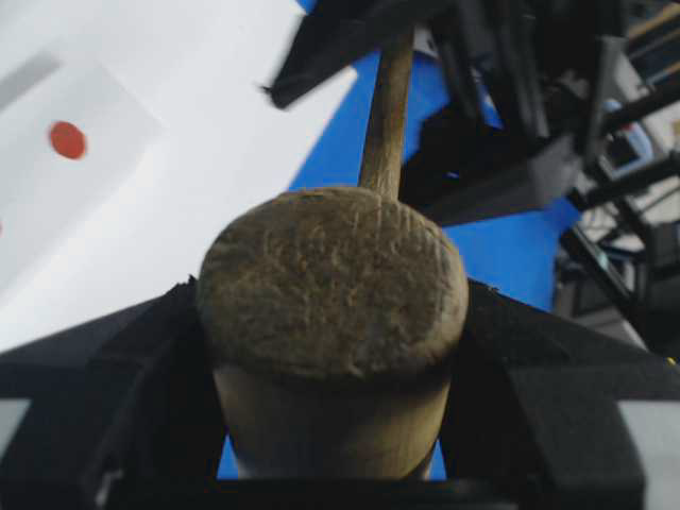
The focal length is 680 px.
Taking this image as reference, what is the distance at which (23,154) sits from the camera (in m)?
0.30

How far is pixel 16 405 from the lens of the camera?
91mm

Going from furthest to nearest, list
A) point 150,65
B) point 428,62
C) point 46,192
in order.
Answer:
point 428,62 → point 150,65 → point 46,192

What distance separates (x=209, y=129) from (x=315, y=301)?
1.112 feet

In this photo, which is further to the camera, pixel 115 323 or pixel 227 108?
pixel 227 108

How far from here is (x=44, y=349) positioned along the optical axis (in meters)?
0.10

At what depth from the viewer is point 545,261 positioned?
0.68m

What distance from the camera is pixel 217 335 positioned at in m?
0.09

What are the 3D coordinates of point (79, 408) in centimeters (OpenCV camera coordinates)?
(-3.3, 2.1, 9.0)

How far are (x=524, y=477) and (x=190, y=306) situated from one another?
0.212 feet

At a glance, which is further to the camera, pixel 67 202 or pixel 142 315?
pixel 67 202

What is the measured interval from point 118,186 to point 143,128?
0.141ft

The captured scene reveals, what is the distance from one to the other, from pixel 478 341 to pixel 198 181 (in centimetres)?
30.9

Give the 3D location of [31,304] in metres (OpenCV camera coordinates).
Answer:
(-0.132, 0.024, 0.298)

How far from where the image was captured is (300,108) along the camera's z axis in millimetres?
488

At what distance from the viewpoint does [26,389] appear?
91mm

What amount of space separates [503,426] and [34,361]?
0.07 meters

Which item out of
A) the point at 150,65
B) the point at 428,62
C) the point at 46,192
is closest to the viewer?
the point at 46,192

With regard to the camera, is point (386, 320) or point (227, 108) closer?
point (386, 320)

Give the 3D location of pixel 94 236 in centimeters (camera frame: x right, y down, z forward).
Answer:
(-11.6, -0.7, 33.3)

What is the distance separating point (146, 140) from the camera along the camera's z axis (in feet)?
1.24

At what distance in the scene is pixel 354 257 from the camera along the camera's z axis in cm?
10.0
